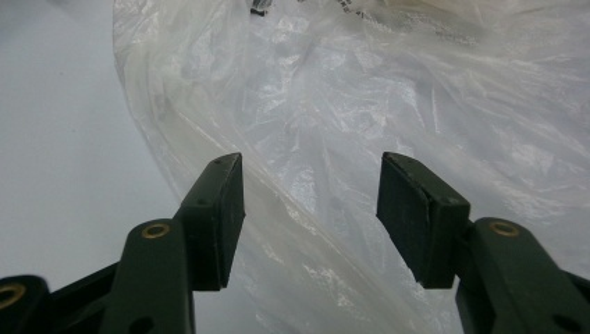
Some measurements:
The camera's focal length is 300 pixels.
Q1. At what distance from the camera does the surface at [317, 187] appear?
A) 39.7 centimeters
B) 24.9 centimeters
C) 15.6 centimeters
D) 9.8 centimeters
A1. C

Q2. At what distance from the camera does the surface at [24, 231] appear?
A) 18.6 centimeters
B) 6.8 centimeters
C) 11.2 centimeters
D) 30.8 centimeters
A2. A

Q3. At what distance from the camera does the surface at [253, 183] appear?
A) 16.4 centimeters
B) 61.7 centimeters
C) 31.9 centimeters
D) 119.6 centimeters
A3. A

